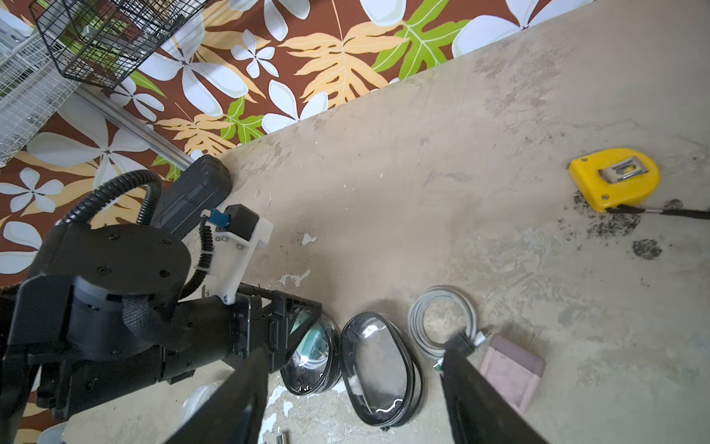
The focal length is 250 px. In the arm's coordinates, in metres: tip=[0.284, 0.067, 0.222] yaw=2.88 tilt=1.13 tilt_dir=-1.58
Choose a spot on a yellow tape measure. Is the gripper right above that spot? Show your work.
Yellow tape measure: at (614, 176)
Spot straight below the gripper: (452, 391)
Offset right in the image ≈ 0.191 m
Offset up in the image ≈ 0.161 m
Image right, in the arm's axes = (cos(yaw), sin(yaw)) = (cos(2.88), sin(2.88)) = (-0.966, 0.259)
Image up, in the arm's axes = (-sin(yaw), cos(yaw)) = (-0.259, -0.966)
Move = offset right × image right + offset up × image up = 0.191 × (-0.966, 0.259) + 0.161 × (-0.259, -0.966) = (-0.226, -0.106) m
Target = tip + move = (0.284, 0.067) + (-0.226, -0.106) = (0.058, -0.039) m
Distance to move = √((-0.226)² + (-0.106)²) = 0.250 m
Lined up (within 0.02 m)? 0.250 ≥ 0.02, so no
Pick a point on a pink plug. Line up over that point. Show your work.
Pink plug: at (511, 369)
Spot straight below the gripper: (452, 391)
Offset right in the image ≈ 0.057 m
Offset up in the image ≈ 0.012 m
Image right, in the arm's axes = (cos(yaw), sin(yaw)) = (cos(2.88), sin(2.88)) = (-0.966, 0.259)
Image up, in the arm's axes = (-sin(yaw), cos(yaw)) = (-0.259, -0.966)
Move = offset right × image right + offset up × image up = 0.057 × (-0.966, 0.259) + 0.012 × (-0.259, -0.966) = (-0.058, 0.003) m
Target = tip + move = (0.284, 0.067) + (-0.058, 0.003) = (0.226, 0.070) m
Distance to move = √((-0.058)² + 0.003²) = 0.058 m
Lined up before the move (within 0.02 m)? 0.058 ≥ 0.02, so no
